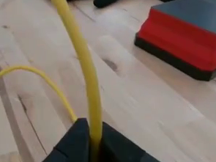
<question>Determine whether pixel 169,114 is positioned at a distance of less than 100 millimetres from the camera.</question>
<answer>No</answer>
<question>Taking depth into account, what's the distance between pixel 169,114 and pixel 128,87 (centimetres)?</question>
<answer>5.1 centimetres</answer>
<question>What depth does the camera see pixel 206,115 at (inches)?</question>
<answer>9.8 inches</answer>
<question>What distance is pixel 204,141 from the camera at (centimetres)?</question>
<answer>22.0 centimetres</answer>
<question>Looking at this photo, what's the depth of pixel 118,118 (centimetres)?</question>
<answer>22.6 centimetres</answer>
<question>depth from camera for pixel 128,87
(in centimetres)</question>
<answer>26.5 centimetres</answer>
